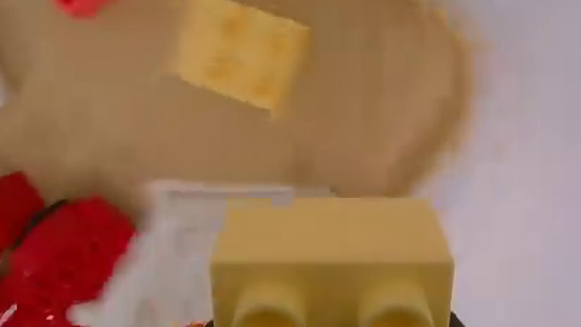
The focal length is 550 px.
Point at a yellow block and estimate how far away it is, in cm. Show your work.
Position in the image: (239, 51)
Edge pixels: (221, 93), (251, 8)
Size in pixels = √((251 - 221)² + (93 - 8)²) = 90 px
True size ≈ 3.1 cm
Depth = focal length · true size / size in pixels = 550 · 3.1 / 90 = 18.9 cm
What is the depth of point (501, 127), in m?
0.21
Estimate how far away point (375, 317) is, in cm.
7.3
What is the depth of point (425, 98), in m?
0.20
